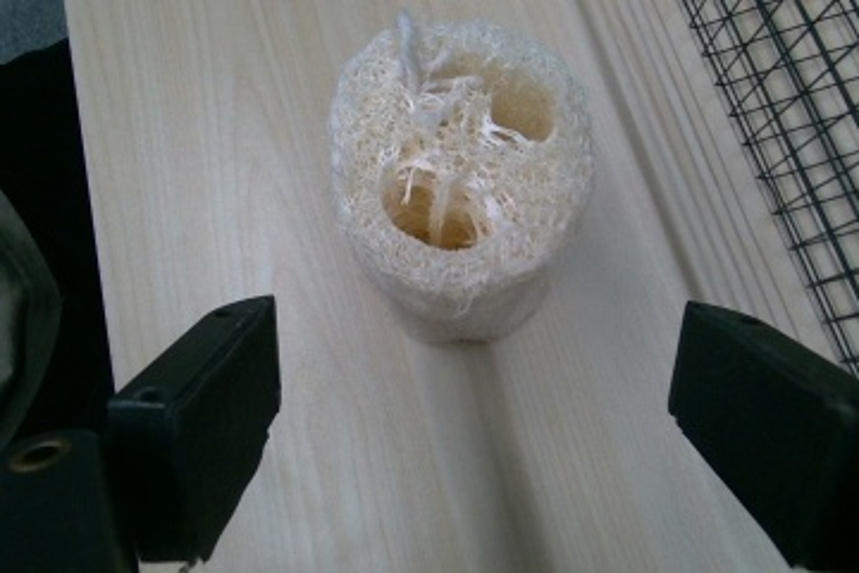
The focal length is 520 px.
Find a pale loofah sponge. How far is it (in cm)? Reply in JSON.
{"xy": [461, 120], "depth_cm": 11.0}
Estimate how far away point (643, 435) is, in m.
0.17
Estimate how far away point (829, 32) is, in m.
0.19
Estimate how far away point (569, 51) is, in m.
0.20
